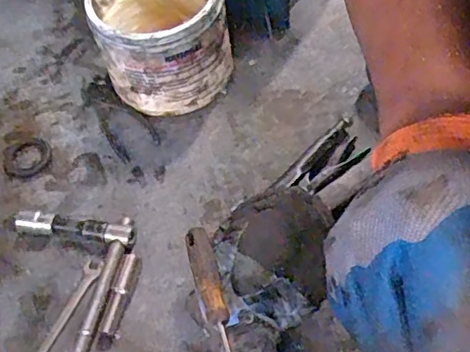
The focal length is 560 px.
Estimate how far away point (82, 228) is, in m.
0.59
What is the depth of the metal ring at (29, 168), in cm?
66.3
